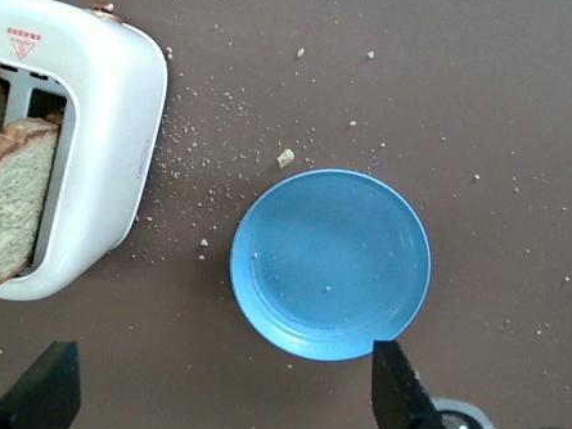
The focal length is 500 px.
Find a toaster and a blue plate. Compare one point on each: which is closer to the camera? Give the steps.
Toaster: at (70, 58), depth ≈ 33.4 cm
Blue plate: at (333, 257), depth ≈ 50.7 cm
Compare the depths: 33.4 < 50.7
Closer to the camera: toaster
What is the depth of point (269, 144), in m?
0.499
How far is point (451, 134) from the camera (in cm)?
49.0
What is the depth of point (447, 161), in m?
0.494
